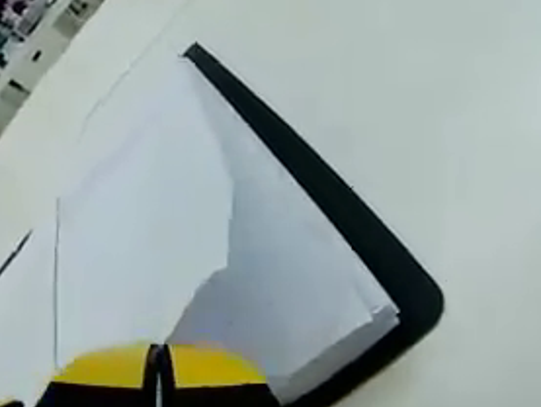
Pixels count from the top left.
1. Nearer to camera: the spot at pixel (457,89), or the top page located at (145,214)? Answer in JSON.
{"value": "spot at pixel (457,89)"}
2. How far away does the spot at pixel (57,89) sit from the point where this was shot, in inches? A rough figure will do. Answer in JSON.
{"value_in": 27}
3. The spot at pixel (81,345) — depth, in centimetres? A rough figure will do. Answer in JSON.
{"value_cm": 22}
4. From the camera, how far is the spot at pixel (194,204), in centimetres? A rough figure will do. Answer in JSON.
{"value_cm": 22}
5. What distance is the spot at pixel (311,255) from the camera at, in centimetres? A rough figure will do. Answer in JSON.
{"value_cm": 16}
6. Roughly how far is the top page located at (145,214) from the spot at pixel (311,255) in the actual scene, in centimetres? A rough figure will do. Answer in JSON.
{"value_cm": 13}
